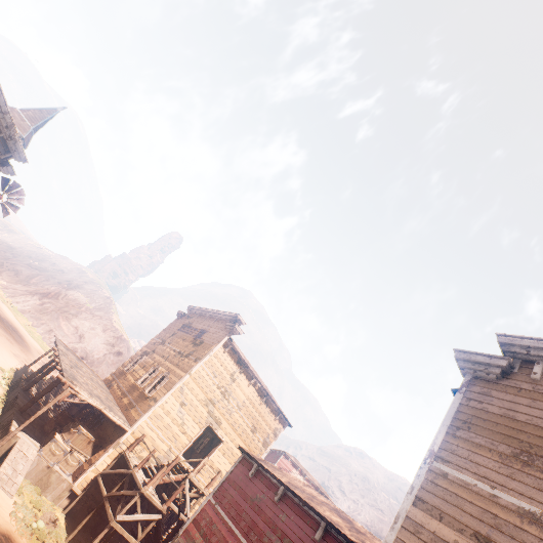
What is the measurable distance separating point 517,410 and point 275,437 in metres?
17.9

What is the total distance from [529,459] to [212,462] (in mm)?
17566

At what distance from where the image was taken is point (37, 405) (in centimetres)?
2034

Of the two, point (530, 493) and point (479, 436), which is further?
point (479, 436)

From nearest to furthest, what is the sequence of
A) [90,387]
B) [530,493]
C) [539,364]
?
[530,493] < [539,364] < [90,387]

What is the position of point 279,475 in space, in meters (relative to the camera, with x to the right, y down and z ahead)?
(0.26, 7.86, 12.81)

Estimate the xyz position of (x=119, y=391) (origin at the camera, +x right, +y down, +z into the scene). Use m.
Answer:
(-10.23, 8.05, 22.01)

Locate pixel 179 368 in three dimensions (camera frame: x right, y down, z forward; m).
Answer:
(-5.70, 5.96, 20.28)

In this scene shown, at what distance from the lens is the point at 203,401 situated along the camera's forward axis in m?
19.6

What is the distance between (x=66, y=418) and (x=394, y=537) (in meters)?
18.7

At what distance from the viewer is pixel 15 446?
14.2 metres

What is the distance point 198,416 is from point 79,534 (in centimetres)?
708

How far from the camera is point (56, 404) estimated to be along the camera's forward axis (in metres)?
24.1

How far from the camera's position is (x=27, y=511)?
12.7 m

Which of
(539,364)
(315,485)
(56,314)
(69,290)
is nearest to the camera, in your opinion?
(539,364)

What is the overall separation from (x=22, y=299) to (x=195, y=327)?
45.8 m

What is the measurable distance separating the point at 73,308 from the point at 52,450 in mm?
50402

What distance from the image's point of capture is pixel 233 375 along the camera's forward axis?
2072 centimetres

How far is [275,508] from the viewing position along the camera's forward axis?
1171 cm

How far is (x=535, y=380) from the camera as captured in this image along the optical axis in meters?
7.79

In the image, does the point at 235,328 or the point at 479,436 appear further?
the point at 235,328

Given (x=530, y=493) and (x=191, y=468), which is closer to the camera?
(x=530, y=493)

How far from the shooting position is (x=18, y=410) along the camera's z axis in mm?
16889
